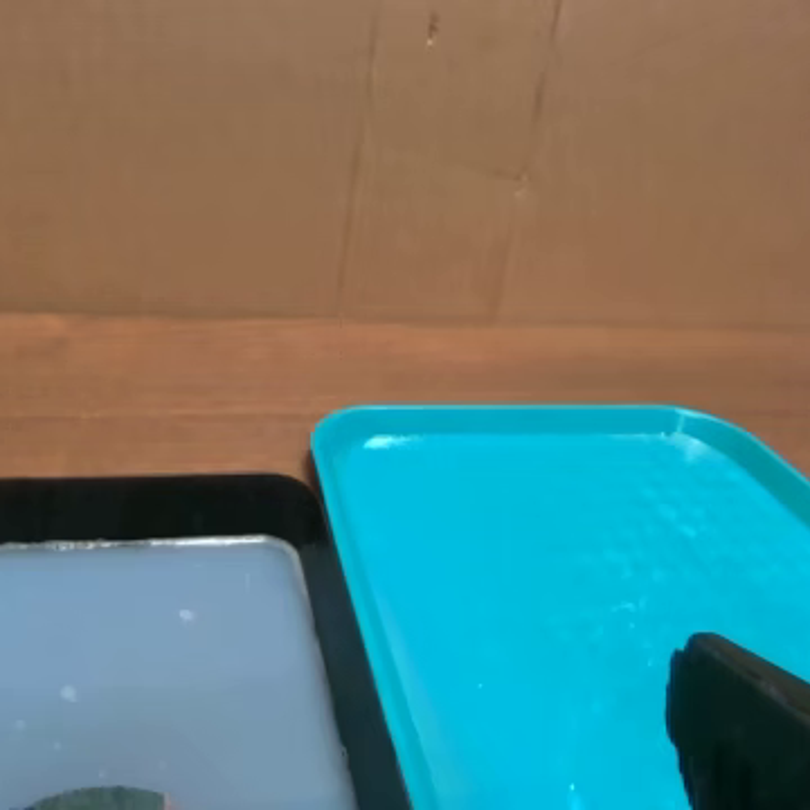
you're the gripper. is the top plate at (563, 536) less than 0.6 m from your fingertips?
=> Yes.
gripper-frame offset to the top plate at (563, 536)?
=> Right: 0.133 m, down: 0.164 m, forward: 0.252 m.
